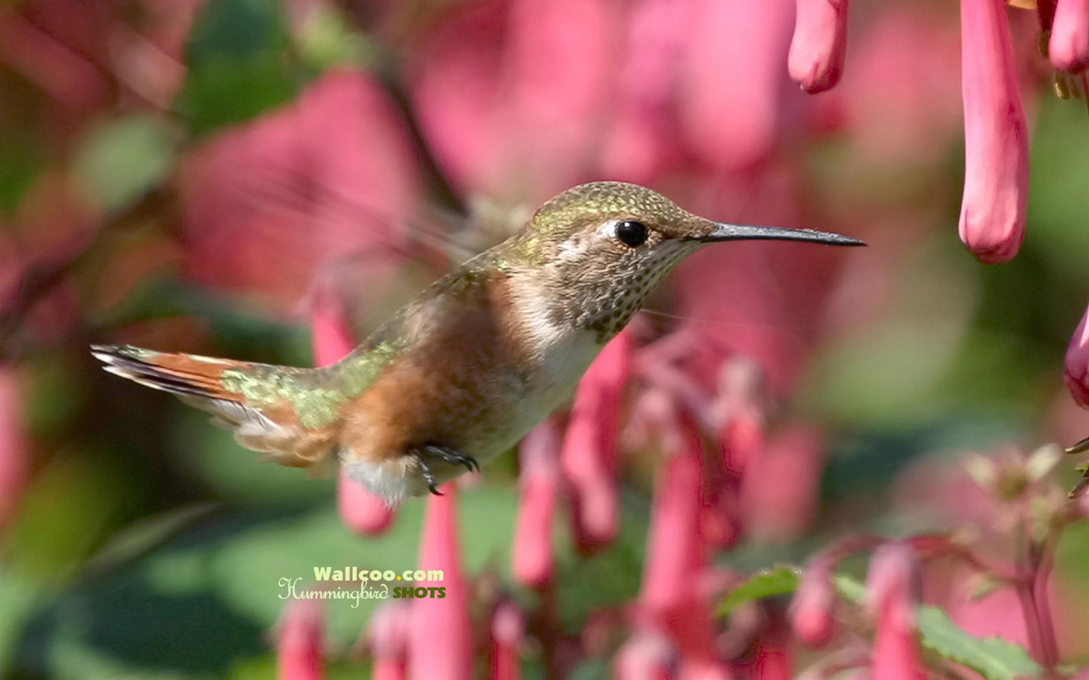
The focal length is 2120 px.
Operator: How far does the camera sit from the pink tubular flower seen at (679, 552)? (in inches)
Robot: 10.1 in
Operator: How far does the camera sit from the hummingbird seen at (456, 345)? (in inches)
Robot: 9.2 in
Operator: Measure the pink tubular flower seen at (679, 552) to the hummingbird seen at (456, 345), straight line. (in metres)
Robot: 0.043 m
